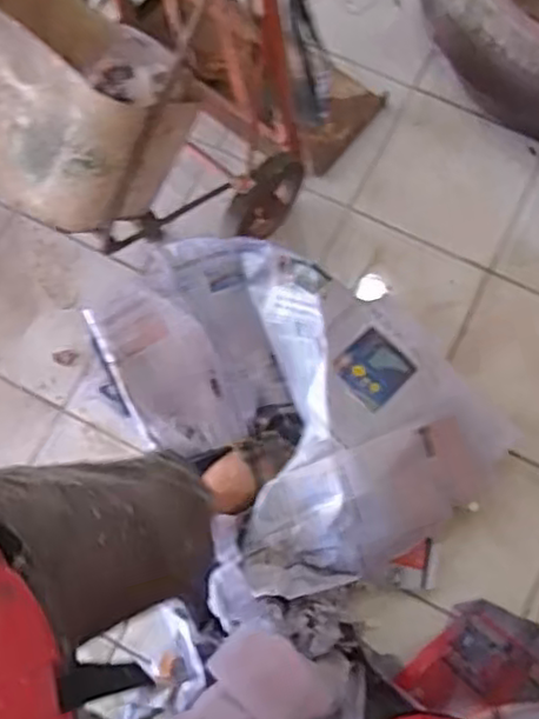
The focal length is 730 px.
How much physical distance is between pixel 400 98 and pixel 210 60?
1.283ft

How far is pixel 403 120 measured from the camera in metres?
1.432

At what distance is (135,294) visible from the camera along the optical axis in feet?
4.298

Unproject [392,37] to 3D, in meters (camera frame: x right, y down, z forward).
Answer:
(0.261, -0.684, 1.500)

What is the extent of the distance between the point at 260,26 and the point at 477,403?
0.702 metres

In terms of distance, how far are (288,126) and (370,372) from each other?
0.459m

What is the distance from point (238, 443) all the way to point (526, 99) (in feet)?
2.649

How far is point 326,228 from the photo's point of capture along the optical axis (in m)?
1.388

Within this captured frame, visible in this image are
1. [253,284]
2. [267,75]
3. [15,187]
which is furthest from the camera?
[253,284]

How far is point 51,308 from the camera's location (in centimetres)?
142.1

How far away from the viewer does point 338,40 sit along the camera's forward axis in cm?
152.6

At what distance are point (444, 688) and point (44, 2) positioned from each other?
125.8cm

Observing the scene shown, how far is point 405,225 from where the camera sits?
1397mm

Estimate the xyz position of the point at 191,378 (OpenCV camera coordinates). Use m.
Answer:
(-0.137, 0.030, 1.331)

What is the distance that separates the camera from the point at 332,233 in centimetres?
138.3

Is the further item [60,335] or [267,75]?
[60,335]

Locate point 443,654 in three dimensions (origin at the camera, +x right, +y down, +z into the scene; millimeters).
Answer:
(282, 472, 1187)

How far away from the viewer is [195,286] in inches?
54.23

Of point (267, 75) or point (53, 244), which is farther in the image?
point (53, 244)

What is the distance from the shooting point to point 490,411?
125.0cm

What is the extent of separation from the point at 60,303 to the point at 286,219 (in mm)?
456

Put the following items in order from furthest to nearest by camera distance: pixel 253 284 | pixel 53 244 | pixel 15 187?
pixel 53 244 > pixel 253 284 > pixel 15 187

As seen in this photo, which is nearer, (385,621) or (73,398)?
(385,621)
